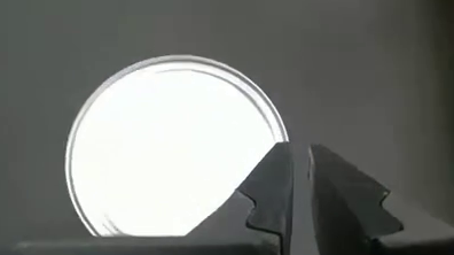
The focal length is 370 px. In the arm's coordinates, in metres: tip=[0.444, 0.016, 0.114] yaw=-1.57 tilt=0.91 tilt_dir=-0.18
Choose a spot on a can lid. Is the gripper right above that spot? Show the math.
Can lid: at (177, 129)
Going straight down, the gripper lands at: (240, 231)
Offset right in the picture ≈ -0.038 m
Offset up in the picture ≈ 0.024 m
Picture right, in the arm's axes = (cos(yaw), sin(yaw)) = (cos(-1.57), sin(-1.57)) = (0.001, -1.000)
Picture up, in the arm's axes = (-sin(yaw), cos(yaw)) = (1.000, 0.001)
Move = offset right × picture right + offset up × picture up = -0.038 × (0.001, -1.000) + 0.024 × (1.000, 0.001) = (0.024, 0.038) m
Goal = tip + move = (0.444, 0.016) + (0.024, 0.038) = (0.468, 0.054) m
Distance to move = √(0.024² + 0.038²) = 0.045 m
Lined up (within 0.02 m)? 0.045 ≥ 0.02, so no
